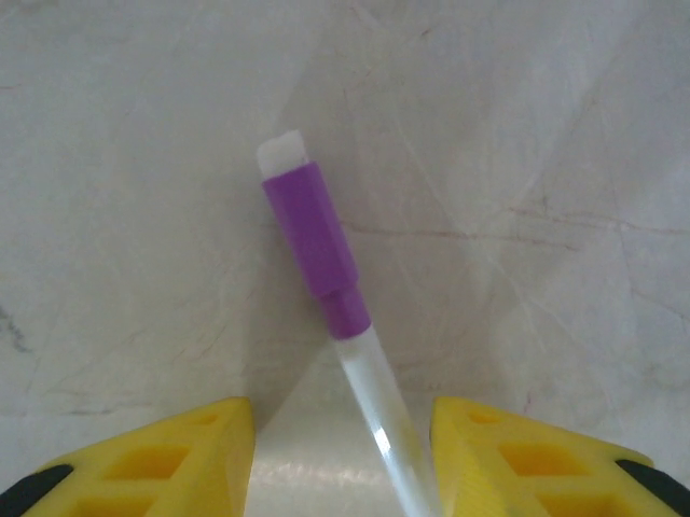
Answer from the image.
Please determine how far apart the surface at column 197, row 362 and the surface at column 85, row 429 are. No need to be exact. about 1 in
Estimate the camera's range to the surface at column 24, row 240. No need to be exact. about 3 in
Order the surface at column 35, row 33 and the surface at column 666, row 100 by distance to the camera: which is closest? the surface at column 35, row 33
